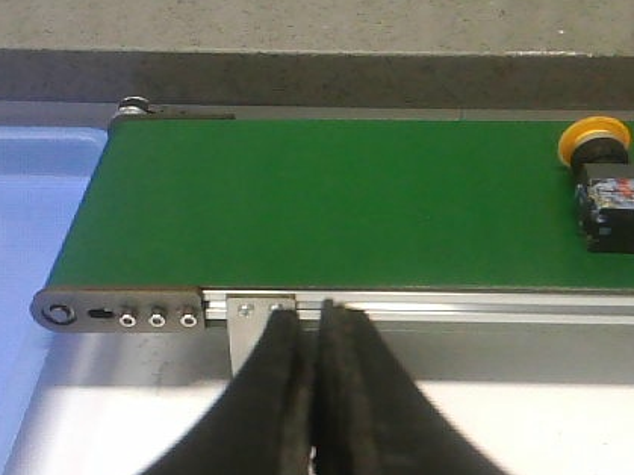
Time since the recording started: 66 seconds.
From the camera, how far is the belt located at <336, 204> in inches?
15.9 inches

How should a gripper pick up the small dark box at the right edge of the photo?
Grip its sides gently

Could you work out the distance between the spot at <631, 79> and the spot at <138, 347> in inches?
14.1 inches

From the camera, how far is the spot at <631, 79> in inches?
19.3 inches

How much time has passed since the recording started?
66 seconds have passed since the recording started.

Check whether the distance from the camera to the spot at <100, 279> is below 6 inches. Return a boolean.
False

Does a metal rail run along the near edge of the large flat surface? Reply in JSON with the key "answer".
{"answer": "yes"}

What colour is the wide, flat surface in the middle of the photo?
The wide, flat surface is green.

